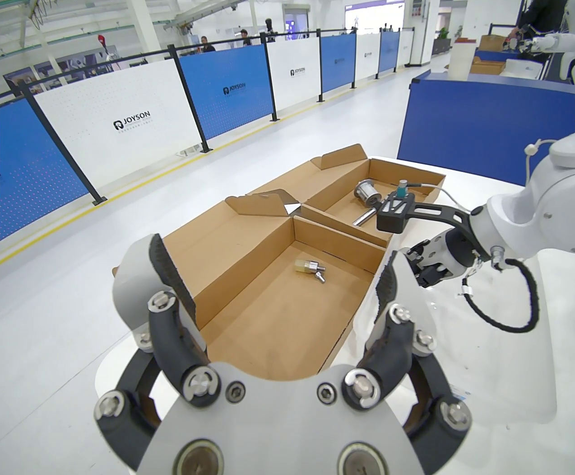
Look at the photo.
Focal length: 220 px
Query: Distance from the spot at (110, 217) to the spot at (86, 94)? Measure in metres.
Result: Approximately 1.170 metres.
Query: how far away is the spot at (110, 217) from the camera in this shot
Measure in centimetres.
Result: Approximately 195.8 centimetres.
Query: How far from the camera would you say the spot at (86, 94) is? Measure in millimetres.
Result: Approximately 1839 millimetres.
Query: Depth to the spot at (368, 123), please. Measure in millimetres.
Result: Approximately 2989 millimetres.
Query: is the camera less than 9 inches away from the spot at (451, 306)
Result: No.
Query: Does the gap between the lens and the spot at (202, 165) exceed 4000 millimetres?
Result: No.
